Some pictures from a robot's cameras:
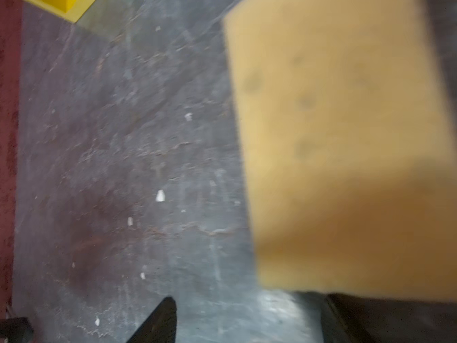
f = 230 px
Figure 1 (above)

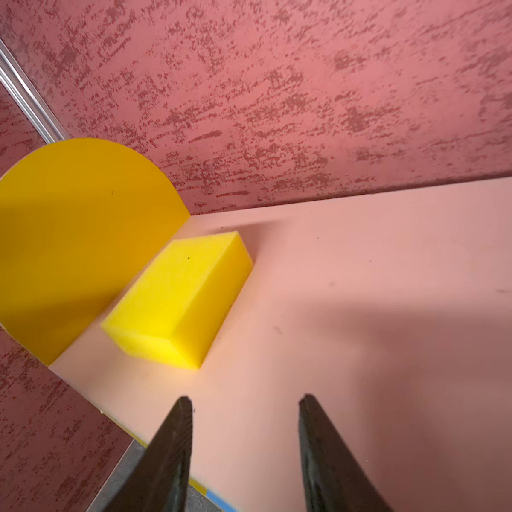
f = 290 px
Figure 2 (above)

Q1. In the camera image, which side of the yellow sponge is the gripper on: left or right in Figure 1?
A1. left

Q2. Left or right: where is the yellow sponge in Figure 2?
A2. left

